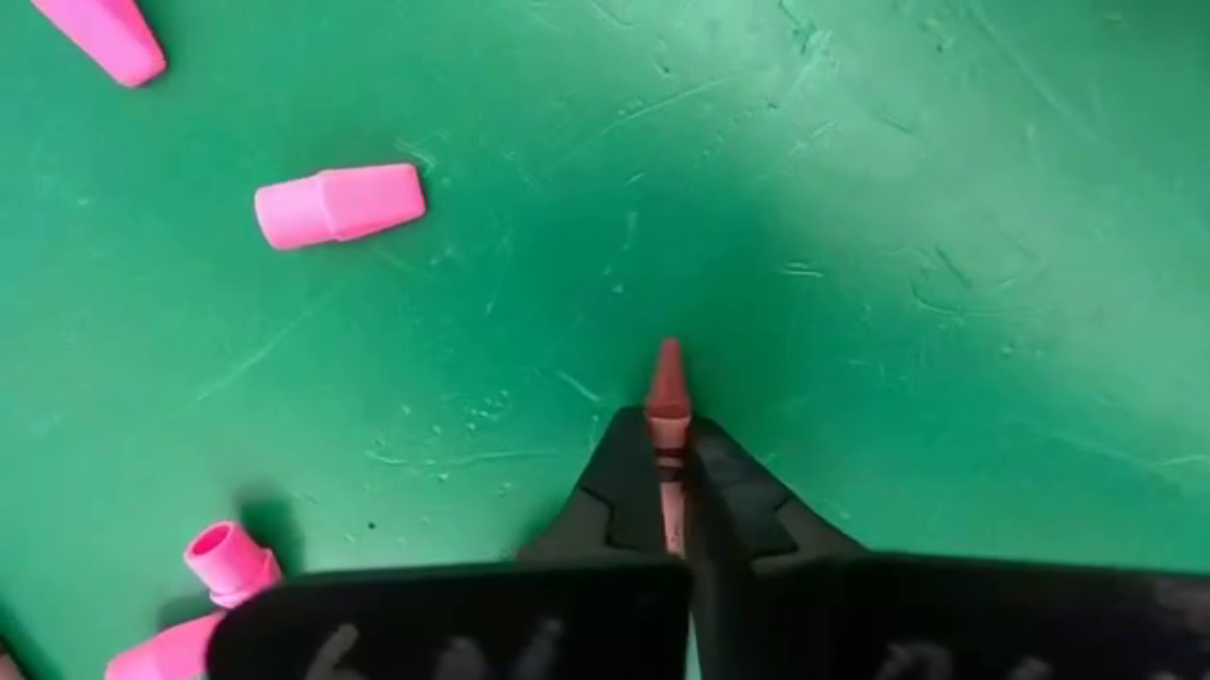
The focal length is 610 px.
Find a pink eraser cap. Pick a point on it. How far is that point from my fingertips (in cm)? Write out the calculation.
Where the fingertips would meet: at (672, 446), depth: about 10.9 cm
Pink eraser cap: at (343, 204), depth: about 9.7 cm
Ahead = object depth - fingertip depth = 9.7 - 10.9 = -1.2 cm
Right of the fingertips: about -5.4 cm
Down from the fingertips: about -4.1 cm
Straight-line distance = sqrt(ahead^2 + right^2 + down^2) = sqrt((-1.2)^2 + (-5.4)^2 + (-4.1)^2) = 6.9 cm
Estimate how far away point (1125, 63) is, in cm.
8.6
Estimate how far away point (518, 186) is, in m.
0.10
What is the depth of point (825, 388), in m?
0.10
